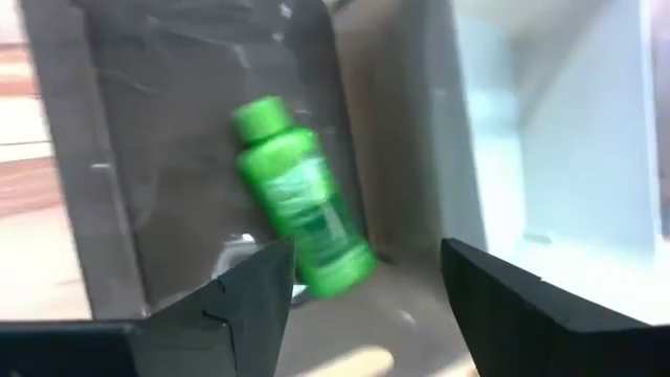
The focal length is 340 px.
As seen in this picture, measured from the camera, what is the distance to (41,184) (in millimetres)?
141

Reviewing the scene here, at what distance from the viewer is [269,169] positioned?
0.150m

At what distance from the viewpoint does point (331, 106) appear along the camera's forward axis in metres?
0.194

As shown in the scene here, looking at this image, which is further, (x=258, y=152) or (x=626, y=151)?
(x=626, y=151)

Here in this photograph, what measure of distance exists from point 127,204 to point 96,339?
137 mm

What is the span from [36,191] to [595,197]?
0.996ft

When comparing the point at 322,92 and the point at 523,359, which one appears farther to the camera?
the point at 322,92

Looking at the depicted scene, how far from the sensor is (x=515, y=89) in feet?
0.838

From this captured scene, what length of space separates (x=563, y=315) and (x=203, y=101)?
0.164 meters

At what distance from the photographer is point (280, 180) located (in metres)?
0.152

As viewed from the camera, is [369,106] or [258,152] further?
[369,106]

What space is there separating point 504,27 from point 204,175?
0.232 metres

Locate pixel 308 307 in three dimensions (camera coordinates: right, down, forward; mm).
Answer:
(-17, 65, 191)

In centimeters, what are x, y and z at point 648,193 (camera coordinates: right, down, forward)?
(18.0, 0.1, 19.4)

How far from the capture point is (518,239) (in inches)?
10.23

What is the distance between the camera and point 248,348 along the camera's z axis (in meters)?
0.068

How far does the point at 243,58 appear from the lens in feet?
0.569

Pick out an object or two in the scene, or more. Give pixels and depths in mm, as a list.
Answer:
- bright green mini bottle (304,226): 156 mm
